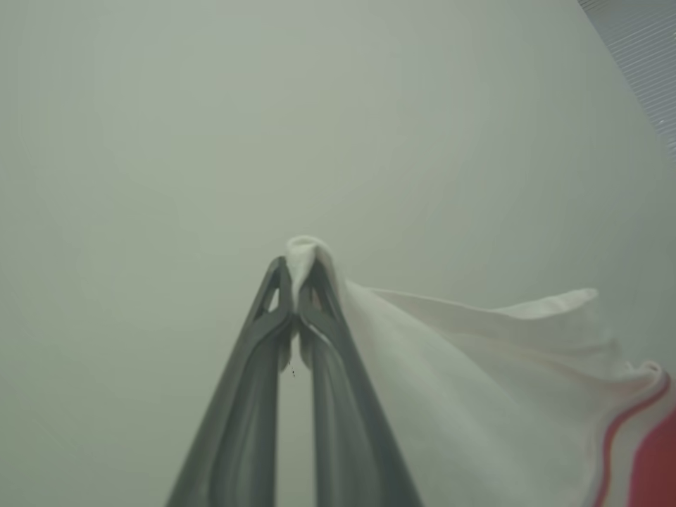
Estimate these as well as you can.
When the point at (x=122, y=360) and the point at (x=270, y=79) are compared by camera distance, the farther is the point at (x=270, y=79).
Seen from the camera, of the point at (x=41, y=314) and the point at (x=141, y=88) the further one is the point at (x=141, y=88).
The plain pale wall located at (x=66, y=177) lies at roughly 43.5 cm from the camera.
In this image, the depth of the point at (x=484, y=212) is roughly 64.8 cm.
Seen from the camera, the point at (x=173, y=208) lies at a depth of 46.8 cm.
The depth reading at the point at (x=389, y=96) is 61.1 cm.
